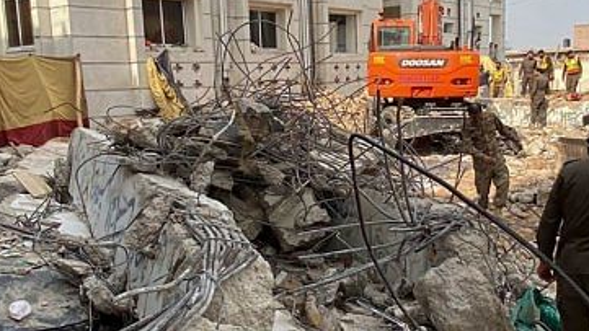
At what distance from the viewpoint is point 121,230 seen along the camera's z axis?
4.97 meters

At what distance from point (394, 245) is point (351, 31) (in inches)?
714

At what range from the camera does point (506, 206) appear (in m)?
8.74

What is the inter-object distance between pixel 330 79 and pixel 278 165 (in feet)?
53.9

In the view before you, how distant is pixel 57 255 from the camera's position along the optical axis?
17.3 ft

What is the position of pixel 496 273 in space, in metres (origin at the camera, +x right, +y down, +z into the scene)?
(1.44, 0.77, 4.68)

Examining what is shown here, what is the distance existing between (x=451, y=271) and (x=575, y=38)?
37464mm

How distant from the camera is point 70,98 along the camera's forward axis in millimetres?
14341

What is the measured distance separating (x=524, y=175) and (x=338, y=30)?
39.4 feet

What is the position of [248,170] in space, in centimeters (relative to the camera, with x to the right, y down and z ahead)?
(-34, 4, 519)

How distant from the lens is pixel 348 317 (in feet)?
13.9

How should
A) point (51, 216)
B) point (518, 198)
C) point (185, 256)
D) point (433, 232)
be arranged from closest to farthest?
point (185, 256), point (433, 232), point (51, 216), point (518, 198)

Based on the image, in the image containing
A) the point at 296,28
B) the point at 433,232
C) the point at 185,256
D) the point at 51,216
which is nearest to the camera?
the point at 185,256

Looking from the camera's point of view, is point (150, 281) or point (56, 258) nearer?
point (150, 281)

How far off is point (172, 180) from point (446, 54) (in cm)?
999

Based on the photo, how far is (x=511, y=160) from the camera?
12.9 metres

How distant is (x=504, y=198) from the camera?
333 inches

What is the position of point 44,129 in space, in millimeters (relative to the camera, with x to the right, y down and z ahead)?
(-4847, -693, 13755)

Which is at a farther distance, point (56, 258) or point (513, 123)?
point (513, 123)

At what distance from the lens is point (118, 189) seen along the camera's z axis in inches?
214

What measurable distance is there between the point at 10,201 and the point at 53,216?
1.23 meters

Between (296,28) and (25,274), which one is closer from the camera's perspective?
(25,274)

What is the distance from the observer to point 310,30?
66.7 feet
